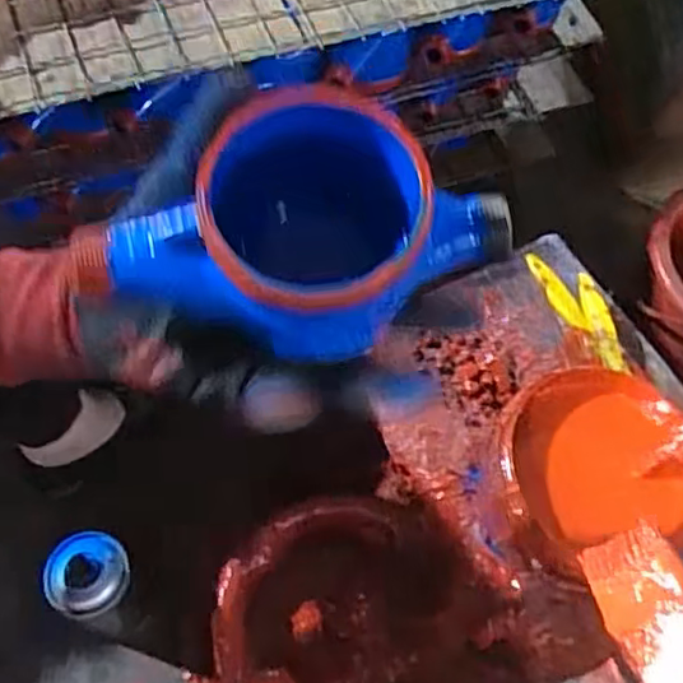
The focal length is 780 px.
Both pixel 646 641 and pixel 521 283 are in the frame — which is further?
pixel 521 283

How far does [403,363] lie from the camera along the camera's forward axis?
2.350ft

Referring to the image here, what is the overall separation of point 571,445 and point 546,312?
0.593 feet

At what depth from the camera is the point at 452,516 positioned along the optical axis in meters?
0.657

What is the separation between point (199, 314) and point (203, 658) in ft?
1.874

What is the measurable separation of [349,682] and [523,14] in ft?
2.035

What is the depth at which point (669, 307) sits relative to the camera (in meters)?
0.831

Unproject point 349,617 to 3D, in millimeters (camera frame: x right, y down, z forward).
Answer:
(8, 251, 737)

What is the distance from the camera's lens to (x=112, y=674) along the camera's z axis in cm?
73.8

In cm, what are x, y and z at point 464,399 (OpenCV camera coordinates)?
(10.7, 5.0, 68.5)

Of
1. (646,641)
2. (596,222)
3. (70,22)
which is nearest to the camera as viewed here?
(646,641)

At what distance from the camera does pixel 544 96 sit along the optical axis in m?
0.877

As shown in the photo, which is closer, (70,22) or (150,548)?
(70,22)

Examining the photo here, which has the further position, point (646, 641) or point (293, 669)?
point (293, 669)

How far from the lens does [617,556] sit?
315 mm

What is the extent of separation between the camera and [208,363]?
324 millimetres

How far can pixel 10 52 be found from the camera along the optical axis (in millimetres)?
562

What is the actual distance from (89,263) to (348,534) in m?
0.516

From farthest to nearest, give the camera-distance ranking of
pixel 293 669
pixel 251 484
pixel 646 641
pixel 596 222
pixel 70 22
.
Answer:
pixel 596 222, pixel 251 484, pixel 293 669, pixel 70 22, pixel 646 641

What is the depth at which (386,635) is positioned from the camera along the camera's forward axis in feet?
2.371

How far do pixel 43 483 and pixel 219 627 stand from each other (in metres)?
0.230

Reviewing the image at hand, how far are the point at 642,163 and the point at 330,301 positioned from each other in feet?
2.928

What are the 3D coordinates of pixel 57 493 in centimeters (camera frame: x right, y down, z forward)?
(-27.6, 14.7, 78.0)
